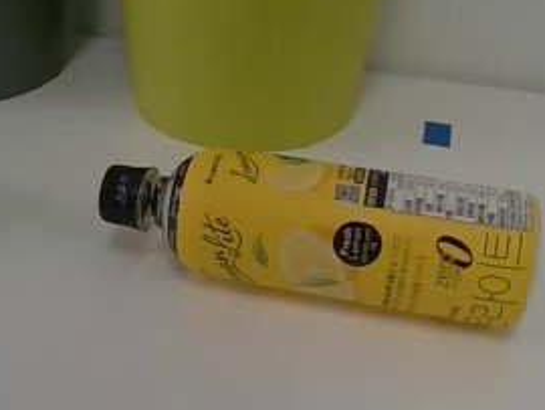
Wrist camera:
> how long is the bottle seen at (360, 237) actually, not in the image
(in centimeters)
20 centimeters.
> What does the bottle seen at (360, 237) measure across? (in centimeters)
Approximately 6 centimeters.
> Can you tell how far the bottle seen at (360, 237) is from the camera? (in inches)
14 inches from the camera.
